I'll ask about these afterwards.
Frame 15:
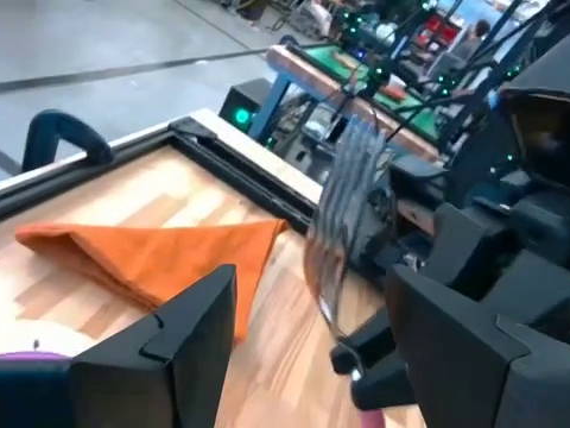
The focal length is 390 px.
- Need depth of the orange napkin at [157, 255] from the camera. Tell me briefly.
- The camera is 389 millimeters from the orange napkin at [157, 255].
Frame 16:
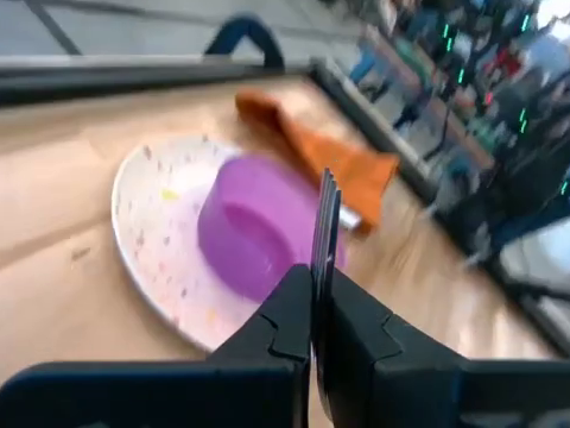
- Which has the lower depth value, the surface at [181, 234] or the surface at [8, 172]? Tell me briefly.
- the surface at [8, 172]
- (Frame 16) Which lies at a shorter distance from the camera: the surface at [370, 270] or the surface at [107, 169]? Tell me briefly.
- Going with the surface at [107, 169].
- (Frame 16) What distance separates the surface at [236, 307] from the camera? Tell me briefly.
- The depth is 261 millimeters.
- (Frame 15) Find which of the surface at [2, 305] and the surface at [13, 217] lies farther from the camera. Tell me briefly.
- The surface at [13, 217] is further.
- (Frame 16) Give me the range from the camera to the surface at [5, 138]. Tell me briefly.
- Approximately 225 millimeters.
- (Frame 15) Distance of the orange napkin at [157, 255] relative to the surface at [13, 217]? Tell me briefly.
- It's about 135 millimeters.
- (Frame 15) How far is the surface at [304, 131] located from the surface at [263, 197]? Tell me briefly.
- I get 1627 millimeters.
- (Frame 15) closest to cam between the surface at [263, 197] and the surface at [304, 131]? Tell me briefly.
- The surface at [263, 197] is closest.
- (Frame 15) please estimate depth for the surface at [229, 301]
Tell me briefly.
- About 92 millimeters from the camera.
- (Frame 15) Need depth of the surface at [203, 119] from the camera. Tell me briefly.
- 689 millimeters, roughly.
